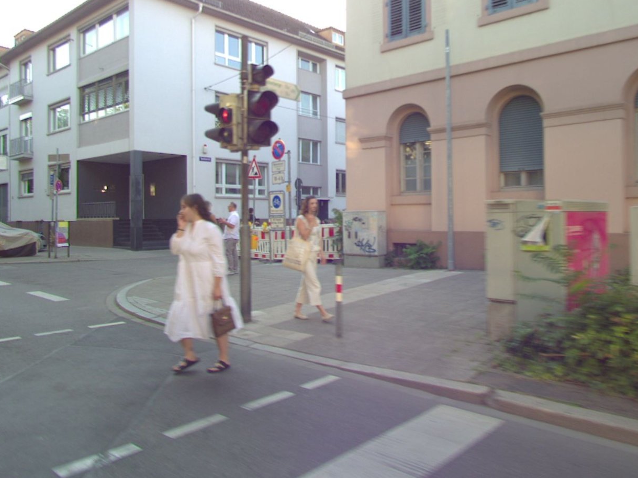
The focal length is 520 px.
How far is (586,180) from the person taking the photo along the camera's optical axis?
10011 millimetres

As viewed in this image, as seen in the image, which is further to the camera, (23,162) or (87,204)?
(23,162)

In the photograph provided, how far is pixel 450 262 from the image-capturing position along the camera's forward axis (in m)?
12.0

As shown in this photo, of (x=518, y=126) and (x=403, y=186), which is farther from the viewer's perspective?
(x=403, y=186)

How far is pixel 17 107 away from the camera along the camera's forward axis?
94.3 ft

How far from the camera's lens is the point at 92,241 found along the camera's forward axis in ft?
77.9

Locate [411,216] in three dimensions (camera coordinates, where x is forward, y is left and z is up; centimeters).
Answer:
(1296, -231, 56)

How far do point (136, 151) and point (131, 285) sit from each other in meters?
10.0

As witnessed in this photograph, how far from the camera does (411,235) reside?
13.0 meters

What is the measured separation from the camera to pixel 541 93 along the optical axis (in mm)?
10537

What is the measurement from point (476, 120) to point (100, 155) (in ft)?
58.3

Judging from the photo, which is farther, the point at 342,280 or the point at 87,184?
the point at 87,184

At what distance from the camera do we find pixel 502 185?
1159 centimetres

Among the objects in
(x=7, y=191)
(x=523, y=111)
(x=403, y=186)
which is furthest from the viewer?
(x=7, y=191)

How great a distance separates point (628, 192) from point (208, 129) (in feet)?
59.9

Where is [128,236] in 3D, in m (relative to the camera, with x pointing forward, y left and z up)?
(24.02, 8.70, 0.14)

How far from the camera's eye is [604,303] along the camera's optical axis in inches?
175

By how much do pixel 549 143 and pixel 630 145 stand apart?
4.66ft

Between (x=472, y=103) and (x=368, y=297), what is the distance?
5.03 metres

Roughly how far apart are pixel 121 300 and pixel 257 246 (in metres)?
6.77

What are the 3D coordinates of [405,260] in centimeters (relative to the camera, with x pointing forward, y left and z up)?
(1311, -218, -52)

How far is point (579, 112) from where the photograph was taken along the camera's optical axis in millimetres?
10033

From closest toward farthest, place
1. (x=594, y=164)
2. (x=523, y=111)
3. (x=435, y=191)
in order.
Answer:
1. (x=594, y=164)
2. (x=523, y=111)
3. (x=435, y=191)
